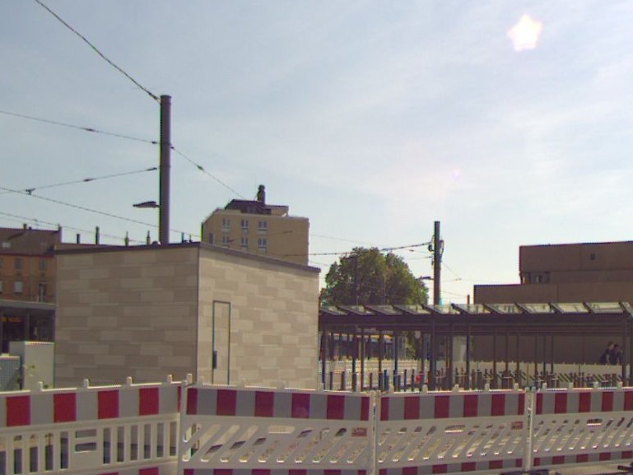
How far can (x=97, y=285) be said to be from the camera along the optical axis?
40.3 ft

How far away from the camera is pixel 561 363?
3342 centimetres

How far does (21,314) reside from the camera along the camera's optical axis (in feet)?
99.3

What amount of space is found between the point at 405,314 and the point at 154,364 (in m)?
11.0

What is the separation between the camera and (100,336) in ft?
39.8

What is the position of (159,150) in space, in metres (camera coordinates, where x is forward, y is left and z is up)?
(19.20, 3.61, 1.90)

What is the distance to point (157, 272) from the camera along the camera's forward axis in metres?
11.8

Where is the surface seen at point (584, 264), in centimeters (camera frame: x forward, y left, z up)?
(4554, -1519, -147)

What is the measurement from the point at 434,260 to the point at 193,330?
25591mm

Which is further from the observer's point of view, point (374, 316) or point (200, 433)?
point (374, 316)

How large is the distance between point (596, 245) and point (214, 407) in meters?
41.1

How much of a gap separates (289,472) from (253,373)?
14.9ft

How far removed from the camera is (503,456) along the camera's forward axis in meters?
9.39

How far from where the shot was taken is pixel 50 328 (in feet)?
41.4

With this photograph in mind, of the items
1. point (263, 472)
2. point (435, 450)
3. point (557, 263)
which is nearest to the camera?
point (263, 472)

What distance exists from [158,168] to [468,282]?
23.0m

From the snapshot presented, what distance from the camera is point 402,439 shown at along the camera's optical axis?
45.5 ft

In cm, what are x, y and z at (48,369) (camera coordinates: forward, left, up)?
(1254, 413, -196)

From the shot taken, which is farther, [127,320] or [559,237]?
[559,237]

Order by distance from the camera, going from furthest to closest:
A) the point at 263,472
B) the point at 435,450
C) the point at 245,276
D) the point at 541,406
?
the point at 245,276 > the point at 435,450 > the point at 541,406 > the point at 263,472

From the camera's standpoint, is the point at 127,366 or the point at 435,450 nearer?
the point at 435,450

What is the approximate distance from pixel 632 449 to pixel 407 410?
11.9 feet

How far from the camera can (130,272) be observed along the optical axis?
12018 mm
